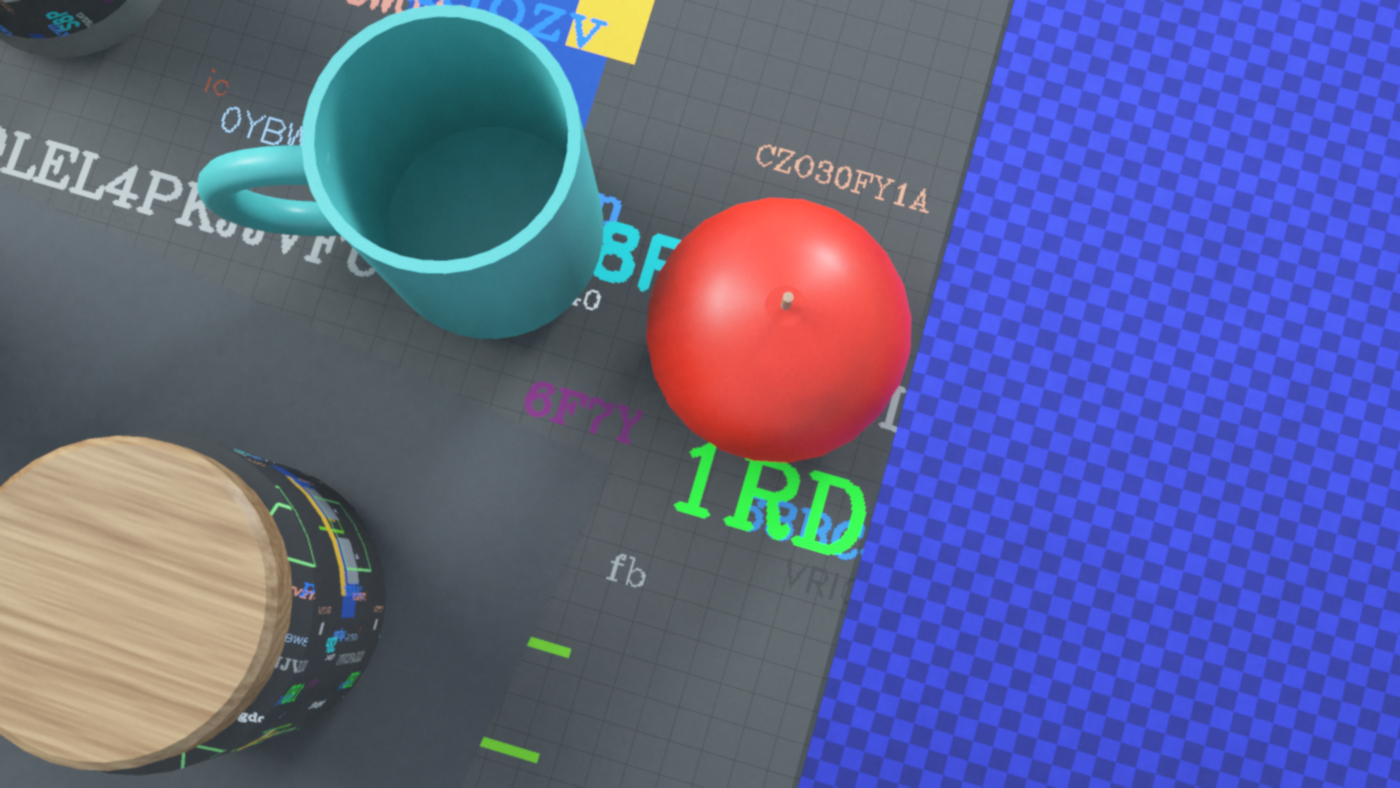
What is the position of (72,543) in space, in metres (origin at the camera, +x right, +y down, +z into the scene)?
(-0.138, 0.033, 0.310)

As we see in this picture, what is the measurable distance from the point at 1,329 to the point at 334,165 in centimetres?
13.6

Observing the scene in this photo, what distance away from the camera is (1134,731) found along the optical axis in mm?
1303

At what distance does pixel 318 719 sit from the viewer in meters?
0.40

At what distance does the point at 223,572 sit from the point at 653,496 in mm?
139

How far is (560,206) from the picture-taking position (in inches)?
13.35

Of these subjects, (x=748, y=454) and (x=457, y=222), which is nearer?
(x=748, y=454)

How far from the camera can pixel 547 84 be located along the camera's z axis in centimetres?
36.0

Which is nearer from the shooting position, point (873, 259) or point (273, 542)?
point (273, 542)

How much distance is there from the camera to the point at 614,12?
17.14 inches

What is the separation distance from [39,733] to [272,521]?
0.07 meters

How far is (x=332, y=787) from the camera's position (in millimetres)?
401

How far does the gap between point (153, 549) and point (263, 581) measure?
0.084ft

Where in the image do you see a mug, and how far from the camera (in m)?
(438, 171), 0.424 m

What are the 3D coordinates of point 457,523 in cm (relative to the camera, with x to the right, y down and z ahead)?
(-7.1, 3.8, 41.2)

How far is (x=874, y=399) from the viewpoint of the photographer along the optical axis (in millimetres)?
368

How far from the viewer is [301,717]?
1.206 feet

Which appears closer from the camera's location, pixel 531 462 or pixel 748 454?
pixel 748 454
